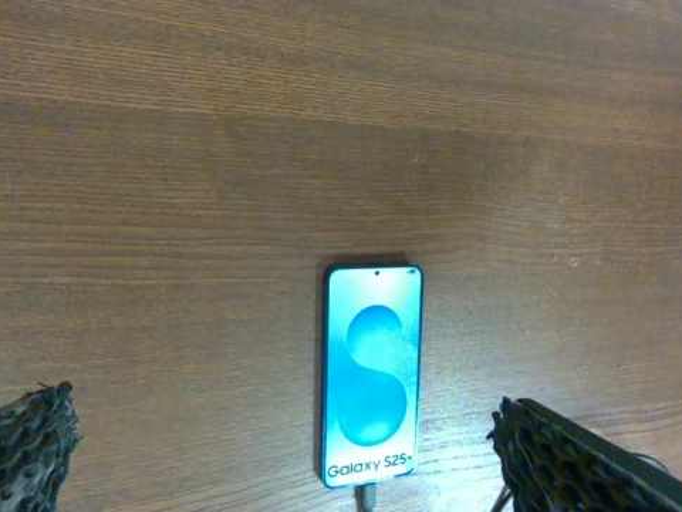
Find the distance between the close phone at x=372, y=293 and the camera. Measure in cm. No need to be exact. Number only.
32

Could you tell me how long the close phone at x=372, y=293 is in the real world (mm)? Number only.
157

